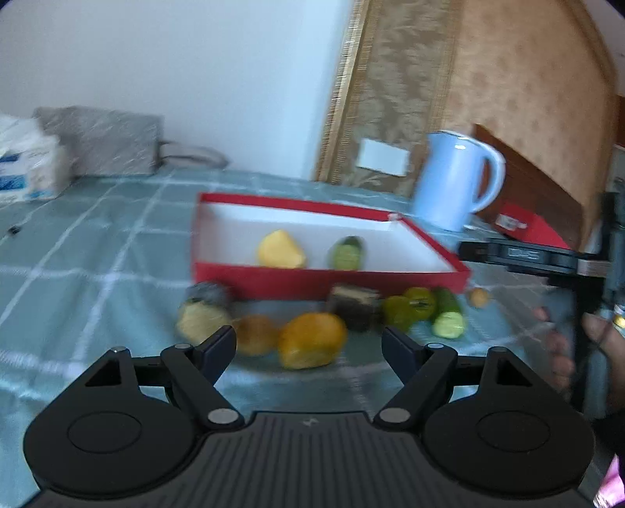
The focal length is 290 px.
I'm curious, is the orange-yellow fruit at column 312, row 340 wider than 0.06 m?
No
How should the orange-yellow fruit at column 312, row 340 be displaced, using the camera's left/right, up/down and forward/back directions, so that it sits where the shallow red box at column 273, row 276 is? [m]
Left 0.030 m, then up 0.039 m, then forward 0.049 m
